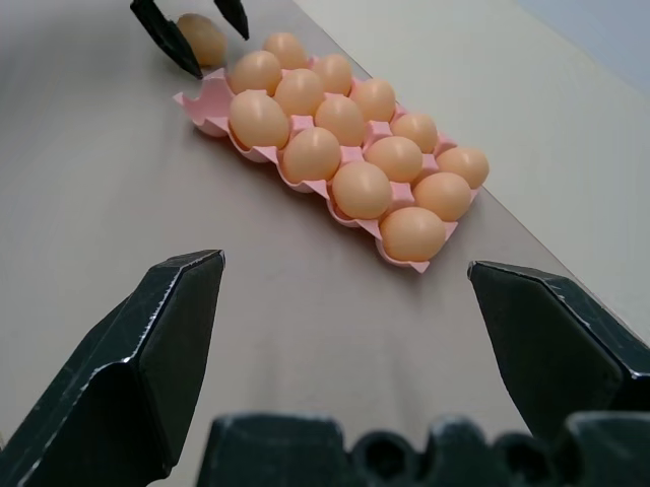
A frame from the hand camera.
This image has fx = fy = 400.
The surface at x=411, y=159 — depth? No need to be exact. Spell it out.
Thirty centimetres
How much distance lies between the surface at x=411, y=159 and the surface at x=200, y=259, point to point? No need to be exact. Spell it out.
Twenty-four centimetres
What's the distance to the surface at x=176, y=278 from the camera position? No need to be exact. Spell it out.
Seven centimetres
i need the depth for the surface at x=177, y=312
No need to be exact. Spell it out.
Seven centimetres
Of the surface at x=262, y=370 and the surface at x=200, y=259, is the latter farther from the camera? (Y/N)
N
